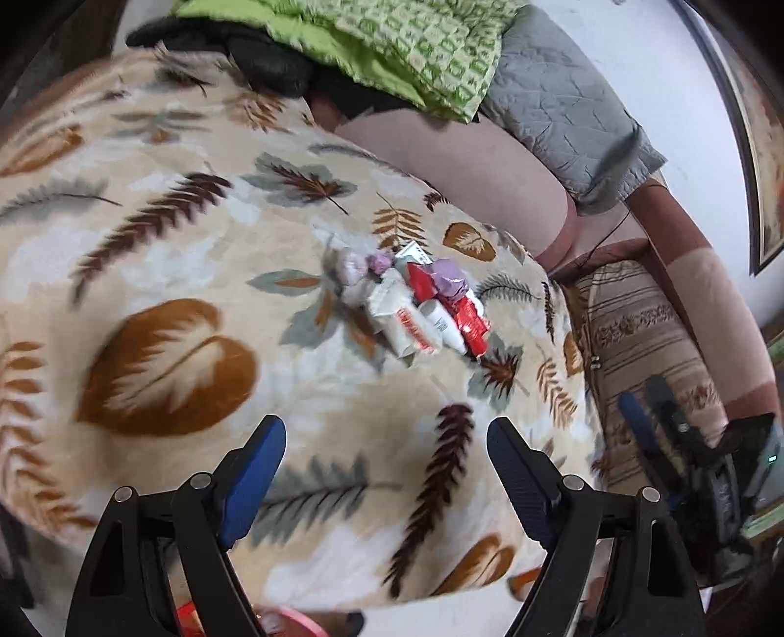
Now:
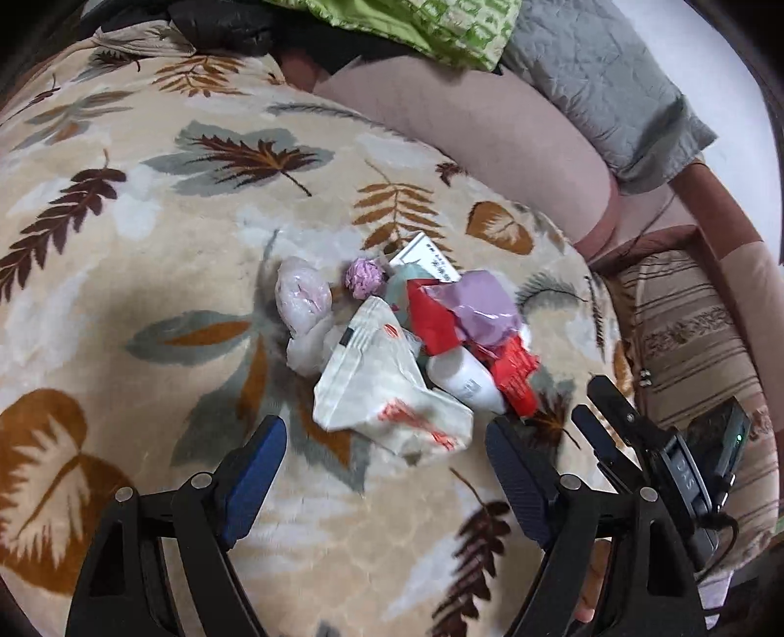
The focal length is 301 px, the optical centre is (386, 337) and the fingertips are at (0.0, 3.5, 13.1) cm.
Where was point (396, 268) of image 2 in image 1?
[398, 259]
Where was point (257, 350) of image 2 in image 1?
[325, 293]
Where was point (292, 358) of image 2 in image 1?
[346, 297]
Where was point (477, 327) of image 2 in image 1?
[443, 286]
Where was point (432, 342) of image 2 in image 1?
[419, 292]
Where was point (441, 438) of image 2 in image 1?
[425, 347]
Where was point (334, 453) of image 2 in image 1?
[366, 351]
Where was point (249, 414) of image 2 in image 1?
[322, 323]
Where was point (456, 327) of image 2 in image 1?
[432, 285]
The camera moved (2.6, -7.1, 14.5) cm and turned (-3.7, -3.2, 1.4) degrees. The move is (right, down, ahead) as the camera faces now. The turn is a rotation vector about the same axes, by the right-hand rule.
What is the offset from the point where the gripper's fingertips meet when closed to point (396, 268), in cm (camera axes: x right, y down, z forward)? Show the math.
Same point in image 1: (398, 259)
Lens distortion: too large to triangulate
Depth ~ 20.3 cm
Right of the camera = (x - centre x) * depth / focal length = (396 - 386) * 20.3 / 301 = 0.7 cm
Down from the camera = (y - centre y) * depth / focal length = (268 - 337) * 20.3 / 301 = -4.7 cm
From the fingertips = (right, down, depth) - fingertips = (0.7, -4.7, 20.3) - (0.0, 3.5, 13.1) = (0.7, -8.2, 7.2) cm
Between the fingers? no
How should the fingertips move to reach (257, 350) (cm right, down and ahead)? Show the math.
Same point in image 1: (325, 293)
Lens distortion: too large to triangulate
Depth ~ 16.1 cm
Right of the camera ~ -7.4 cm
Down from the camera ~ 0.7 cm
From the fingertips = (right, down, depth) - fingertips = (-7.4, 0.7, 16.1) - (0.0, 3.5, 13.1) = (-7.4, -2.8, 3.0) cm
Between the fingers? no
